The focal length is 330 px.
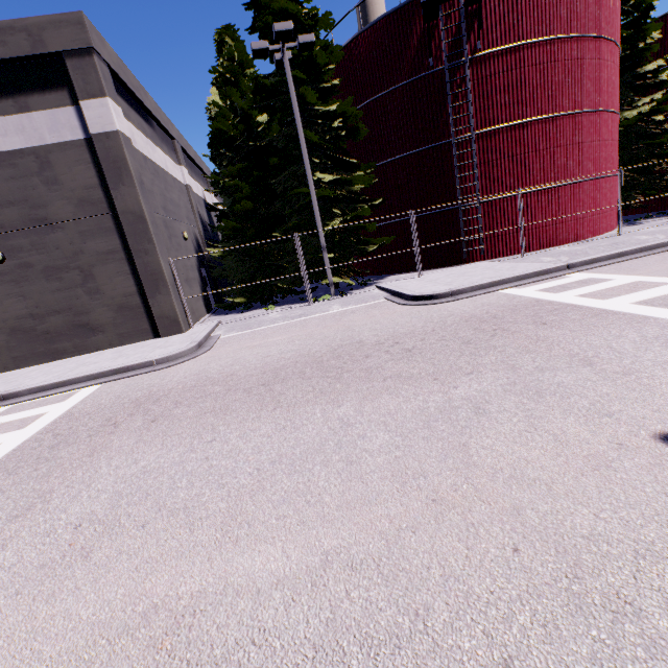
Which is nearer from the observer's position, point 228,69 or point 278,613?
point 278,613

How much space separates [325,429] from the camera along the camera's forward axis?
470 cm

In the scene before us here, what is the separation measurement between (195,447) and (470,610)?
13.3 feet

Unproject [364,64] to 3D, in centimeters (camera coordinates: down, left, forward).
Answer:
(-1385, -158, 1714)

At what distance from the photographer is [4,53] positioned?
35.1 feet

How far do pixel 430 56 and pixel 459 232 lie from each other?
8.07 meters

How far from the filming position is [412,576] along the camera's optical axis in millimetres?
2461

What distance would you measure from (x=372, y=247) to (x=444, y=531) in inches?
572

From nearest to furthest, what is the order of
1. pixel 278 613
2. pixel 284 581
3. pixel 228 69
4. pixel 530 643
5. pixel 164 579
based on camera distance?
pixel 530 643
pixel 278 613
pixel 284 581
pixel 164 579
pixel 228 69

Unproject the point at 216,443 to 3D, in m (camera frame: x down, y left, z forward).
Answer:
(1.61, 1.74, 4.94)

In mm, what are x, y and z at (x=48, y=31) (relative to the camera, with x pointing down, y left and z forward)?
(-9725, 9188, 10750)

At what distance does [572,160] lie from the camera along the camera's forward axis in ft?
53.8

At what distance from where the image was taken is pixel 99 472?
189 inches

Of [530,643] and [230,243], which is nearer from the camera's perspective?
[530,643]

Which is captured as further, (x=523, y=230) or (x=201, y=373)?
(x=523, y=230)

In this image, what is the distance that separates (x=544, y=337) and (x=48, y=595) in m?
7.63

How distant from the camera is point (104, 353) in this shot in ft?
41.7

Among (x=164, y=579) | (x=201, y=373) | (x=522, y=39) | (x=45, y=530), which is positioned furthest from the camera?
(x=522, y=39)

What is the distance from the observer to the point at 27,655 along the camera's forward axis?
8.09 feet

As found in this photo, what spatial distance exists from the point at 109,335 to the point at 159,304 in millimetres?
2445

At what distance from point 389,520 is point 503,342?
4.69 meters

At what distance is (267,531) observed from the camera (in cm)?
314

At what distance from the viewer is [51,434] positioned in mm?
6562
